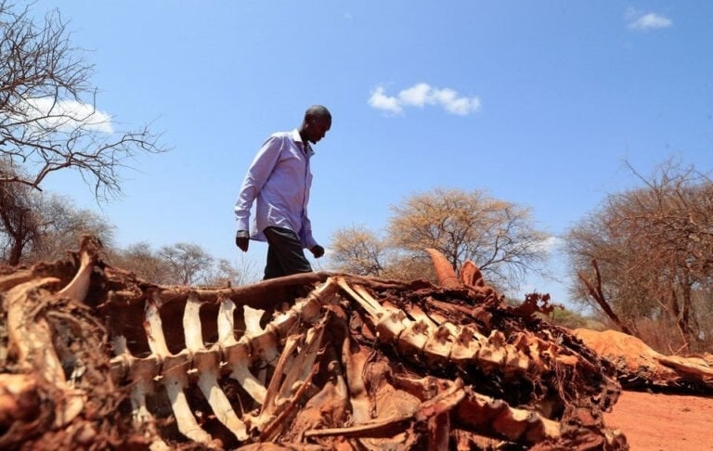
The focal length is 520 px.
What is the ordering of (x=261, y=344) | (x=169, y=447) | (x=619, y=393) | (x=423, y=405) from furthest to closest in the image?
(x=619, y=393) > (x=261, y=344) > (x=423, y=405) > (x=169, y=447)

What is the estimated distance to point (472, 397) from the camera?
2471mm

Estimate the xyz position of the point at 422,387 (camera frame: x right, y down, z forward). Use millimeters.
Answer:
(330, 806, 2588)

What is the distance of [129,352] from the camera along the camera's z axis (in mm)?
2461

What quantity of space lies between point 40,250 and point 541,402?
14.3 m

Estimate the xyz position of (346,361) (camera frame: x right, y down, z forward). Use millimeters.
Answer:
(-56, 779, 2977)

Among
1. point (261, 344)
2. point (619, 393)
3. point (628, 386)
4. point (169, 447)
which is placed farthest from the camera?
point (628, 386)

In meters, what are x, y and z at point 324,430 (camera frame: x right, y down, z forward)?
(-0.14, 0.90, 2.29)

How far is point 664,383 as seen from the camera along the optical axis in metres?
7.33

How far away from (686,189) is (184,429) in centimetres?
1427

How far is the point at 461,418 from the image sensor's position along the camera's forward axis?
2.48 meters

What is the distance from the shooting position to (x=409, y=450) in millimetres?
2232

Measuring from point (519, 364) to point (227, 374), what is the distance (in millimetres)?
1665

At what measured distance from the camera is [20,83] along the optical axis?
31.6ft

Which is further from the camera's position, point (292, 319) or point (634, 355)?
point (634, 355)

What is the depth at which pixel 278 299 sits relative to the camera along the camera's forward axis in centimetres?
334

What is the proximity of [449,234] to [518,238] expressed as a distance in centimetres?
328

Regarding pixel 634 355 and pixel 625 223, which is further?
pixel 625 223

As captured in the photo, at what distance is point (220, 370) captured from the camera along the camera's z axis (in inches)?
102

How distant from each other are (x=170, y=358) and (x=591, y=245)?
24545 millimetres

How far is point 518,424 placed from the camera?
260 centimetres

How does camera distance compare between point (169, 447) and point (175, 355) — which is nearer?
point (169, 447)

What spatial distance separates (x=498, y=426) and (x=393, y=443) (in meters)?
0.58
